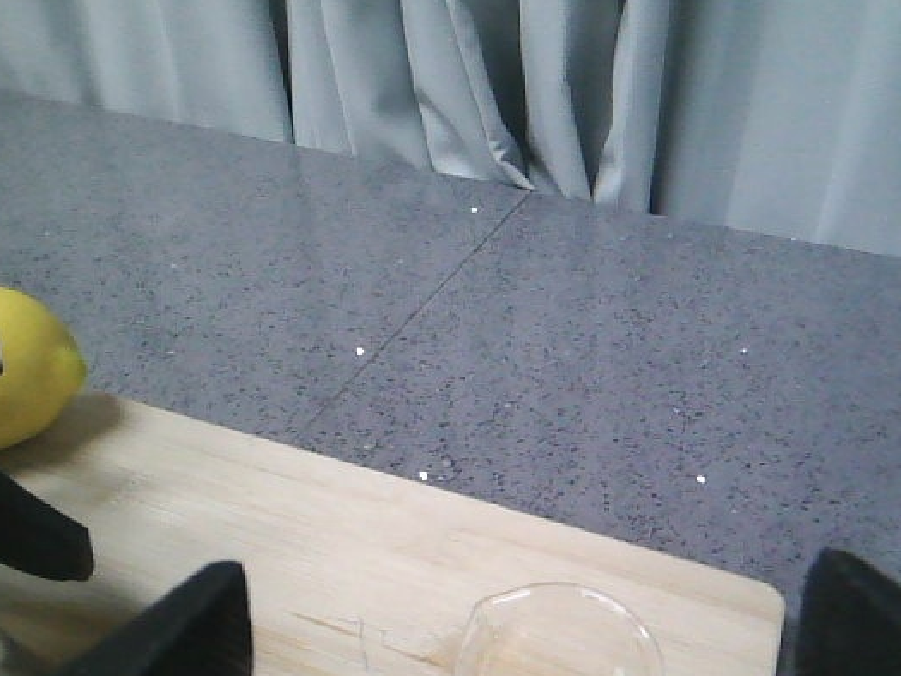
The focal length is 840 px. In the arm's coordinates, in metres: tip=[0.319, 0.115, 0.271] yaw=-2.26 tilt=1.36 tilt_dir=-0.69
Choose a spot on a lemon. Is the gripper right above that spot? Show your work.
Lemon: at (43, 371)
Going straight down, the gripper lands: below the image
Gap right in the image ≈ -0.183 m
Gap up in the image ≈ 0.190 m
Image right, in the arm's axes = (cos(yaw), sin(yaw)) = (cos(-2.26), sin(-2.26)) = (-0.636, -0.772)
Image up, in the arm's axes = (-sin(yaw), cos(yaw)) = (0.772, -0.636)
Move = gap right × image right + gap up × image up = -0.183 × (-0.636, -0.772) + 0.190 × (0.772, -0.636) = (0.263, 0.020) m
Target = tip + move = (0.319, 0.115) + (0.263, 0.020) = (0.582, 0.135) m
Distance to move = √(0.263² + 0.020²) = 0.264 m
Lined up (within 0.02 m)? 0.264 ≥ 0.02, so no
